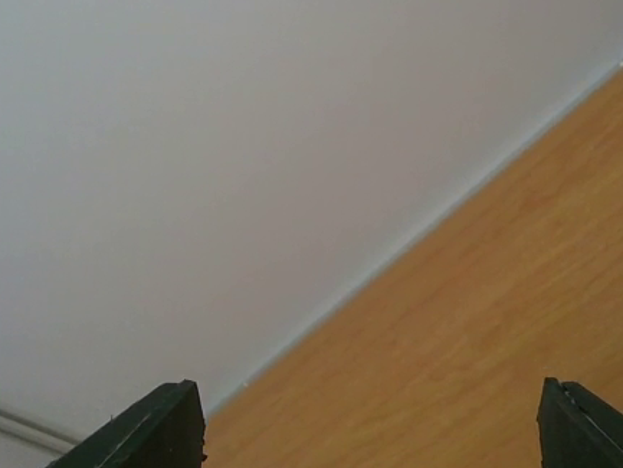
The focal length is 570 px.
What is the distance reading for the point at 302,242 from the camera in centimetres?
67.0

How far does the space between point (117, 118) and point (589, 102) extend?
0.465 m

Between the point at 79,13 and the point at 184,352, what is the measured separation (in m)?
0.444

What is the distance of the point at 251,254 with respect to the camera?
2.231 ft

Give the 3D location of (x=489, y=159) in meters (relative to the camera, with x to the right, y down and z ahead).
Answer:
(0.195, -0.082, 0.601)

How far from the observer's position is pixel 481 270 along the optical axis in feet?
1.718

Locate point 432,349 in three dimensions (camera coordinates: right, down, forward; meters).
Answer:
(0.112, 0.106, 0.518)

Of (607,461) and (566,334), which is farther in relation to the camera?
(566,334)

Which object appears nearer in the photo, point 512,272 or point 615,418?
point 615,418

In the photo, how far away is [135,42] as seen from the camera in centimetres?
52.8

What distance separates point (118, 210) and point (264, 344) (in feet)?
0.864

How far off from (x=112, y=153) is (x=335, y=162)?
0.753ft

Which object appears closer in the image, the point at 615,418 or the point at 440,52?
the point at 615,418

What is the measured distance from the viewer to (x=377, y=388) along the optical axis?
551 millimetres

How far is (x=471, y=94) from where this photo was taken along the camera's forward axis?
1.833 ft

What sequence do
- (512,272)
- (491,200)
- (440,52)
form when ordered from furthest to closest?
(491,200) > (440,52) > (512,272)

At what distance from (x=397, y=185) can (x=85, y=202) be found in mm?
340

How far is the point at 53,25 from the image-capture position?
0.519 m

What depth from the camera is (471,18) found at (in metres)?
0.513

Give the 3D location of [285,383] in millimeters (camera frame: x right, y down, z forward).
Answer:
(-30, 181, 699)

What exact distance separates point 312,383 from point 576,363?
332 mm

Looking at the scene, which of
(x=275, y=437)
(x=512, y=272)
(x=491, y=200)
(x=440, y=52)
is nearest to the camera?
(x=512, y=272)

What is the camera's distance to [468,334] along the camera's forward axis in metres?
0.490
